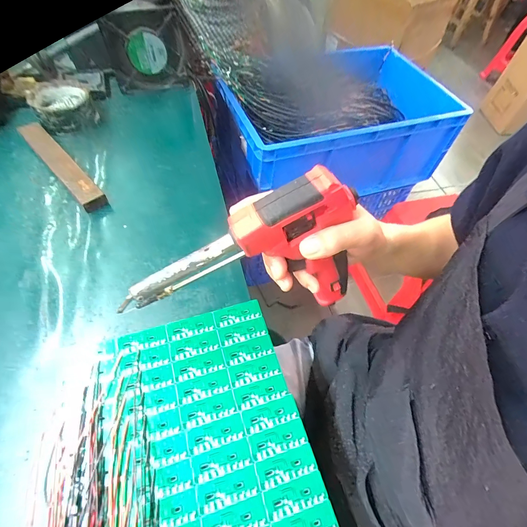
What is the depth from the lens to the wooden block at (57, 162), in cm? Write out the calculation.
Edges: (26, 125), (101, 209)
Real size across the view ≈ 15.4 cm
Size in pixels = √((101 − 26)² + (209 − 125)²) = 113 px
Focal length ≈ 320 px
Depth = focal length × real size / size in pixels = 320 × 15.4 / 113 = 43.6 cm
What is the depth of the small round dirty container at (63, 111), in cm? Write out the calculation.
Edges: (31, 108), (96, 108)
Real size across the view ≈ 10.0 cm
Size in pixels = 96 − 31 = 65 px
Depth = focal length × real size / size in pixels = 320 × 10.0 / 65 = 49.2 cm
